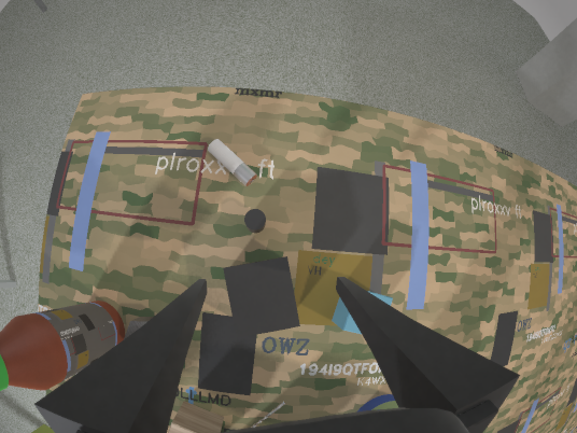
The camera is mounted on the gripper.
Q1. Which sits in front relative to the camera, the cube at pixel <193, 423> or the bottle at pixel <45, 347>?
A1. the bottle

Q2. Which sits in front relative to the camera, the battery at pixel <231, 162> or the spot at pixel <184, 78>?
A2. the battery at pixel <231, 162>

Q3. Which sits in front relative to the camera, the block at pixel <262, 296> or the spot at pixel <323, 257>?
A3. the block at pixel <262, 296>

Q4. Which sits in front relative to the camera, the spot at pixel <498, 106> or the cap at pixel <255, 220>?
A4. the cap at pixel <255, 220>

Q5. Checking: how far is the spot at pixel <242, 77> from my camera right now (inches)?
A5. 46.7 inches

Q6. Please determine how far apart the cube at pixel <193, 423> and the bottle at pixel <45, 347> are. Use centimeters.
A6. 13.5 centimeters

